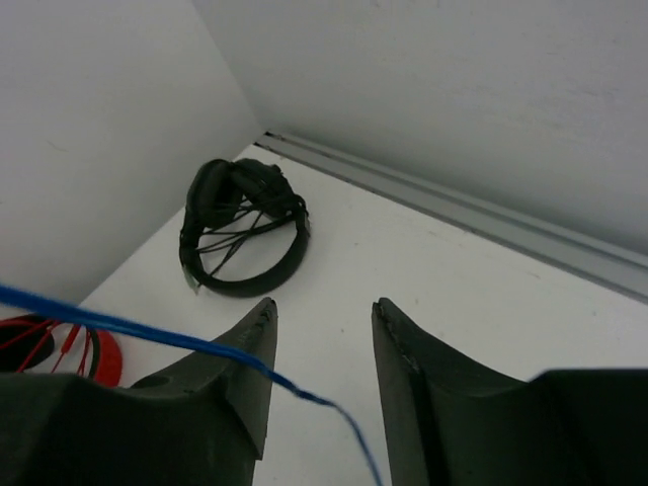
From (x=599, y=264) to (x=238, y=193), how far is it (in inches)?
16.37

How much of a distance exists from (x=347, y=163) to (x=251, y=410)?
52.0cm

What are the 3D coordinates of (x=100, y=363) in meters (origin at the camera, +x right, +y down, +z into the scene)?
(-0.257, 0.133, 0.444)

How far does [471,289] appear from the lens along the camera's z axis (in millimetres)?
385

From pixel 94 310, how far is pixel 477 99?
21.93 inches

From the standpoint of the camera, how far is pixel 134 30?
0.583 meters

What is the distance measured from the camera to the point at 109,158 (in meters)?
0.627

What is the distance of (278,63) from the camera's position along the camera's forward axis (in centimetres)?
58.6

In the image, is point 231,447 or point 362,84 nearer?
point 231,447

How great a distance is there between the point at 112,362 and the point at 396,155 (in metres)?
0.441

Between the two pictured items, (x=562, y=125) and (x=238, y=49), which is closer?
(x=562, y=125)

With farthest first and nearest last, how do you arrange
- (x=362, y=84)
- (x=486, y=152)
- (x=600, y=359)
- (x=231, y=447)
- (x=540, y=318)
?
1. (x=362, y=84)
2. (x=486, y=152)
3. (x=540, y=318)
4. (x=600, y=359)
5. (x=231, y=447)

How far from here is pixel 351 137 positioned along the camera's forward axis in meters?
0.588

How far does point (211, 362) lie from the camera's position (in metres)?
0.086

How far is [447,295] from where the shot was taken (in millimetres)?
390

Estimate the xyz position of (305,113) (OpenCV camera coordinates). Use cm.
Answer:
(-3.8, -21.1, 63.6)

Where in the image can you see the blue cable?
[152,332]

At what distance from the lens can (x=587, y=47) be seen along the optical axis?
0.292 meters
